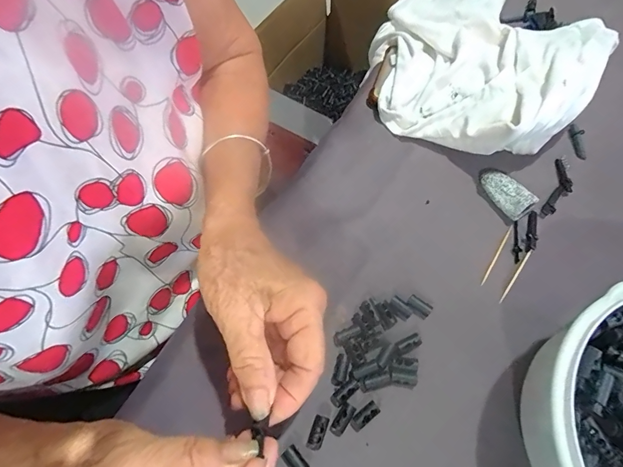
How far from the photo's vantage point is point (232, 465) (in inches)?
7.06

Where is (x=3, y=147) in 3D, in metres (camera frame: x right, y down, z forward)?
(-0.132, -0.037, 0.170)

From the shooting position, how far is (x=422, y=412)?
25.6cm

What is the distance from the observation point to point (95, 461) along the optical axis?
0.179 meters

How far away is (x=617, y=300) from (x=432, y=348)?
0.389ft

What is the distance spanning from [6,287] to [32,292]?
1.4 centimetres

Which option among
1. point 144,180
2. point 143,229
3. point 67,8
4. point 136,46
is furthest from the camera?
point 143,229

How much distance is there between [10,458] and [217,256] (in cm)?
14.1

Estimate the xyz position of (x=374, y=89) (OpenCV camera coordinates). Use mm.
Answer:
(61, -139, 359)

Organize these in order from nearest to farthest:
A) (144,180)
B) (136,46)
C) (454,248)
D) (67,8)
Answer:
(67,8) → (136,46) → (144,180) → (454,248)

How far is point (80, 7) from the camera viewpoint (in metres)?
0.181

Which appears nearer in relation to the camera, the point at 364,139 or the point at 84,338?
the point at 84,338

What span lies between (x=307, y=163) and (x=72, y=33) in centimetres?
20.0

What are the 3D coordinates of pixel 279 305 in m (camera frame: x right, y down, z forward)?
(-0.017, 0.040, 0.212)

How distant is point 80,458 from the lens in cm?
18.3

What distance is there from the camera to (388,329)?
27.6 centimetres

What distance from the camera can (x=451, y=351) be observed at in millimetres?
269

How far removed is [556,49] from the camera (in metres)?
0.307

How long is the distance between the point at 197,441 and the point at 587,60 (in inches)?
16.25

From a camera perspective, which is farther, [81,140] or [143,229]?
[143,229]

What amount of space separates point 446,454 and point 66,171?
0.281 meters

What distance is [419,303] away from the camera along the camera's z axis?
0.906 feet

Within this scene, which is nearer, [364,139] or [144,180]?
[144,180]
